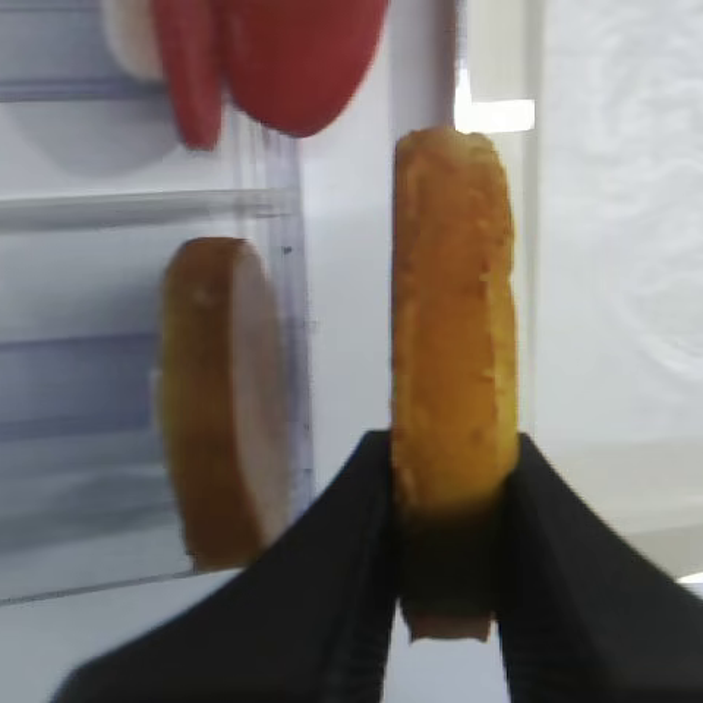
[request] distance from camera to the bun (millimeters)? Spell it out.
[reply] ninety-nine millimetres
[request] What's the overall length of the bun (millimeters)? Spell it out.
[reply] eighty millimetres
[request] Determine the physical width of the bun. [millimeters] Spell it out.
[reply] seventeen millimetres
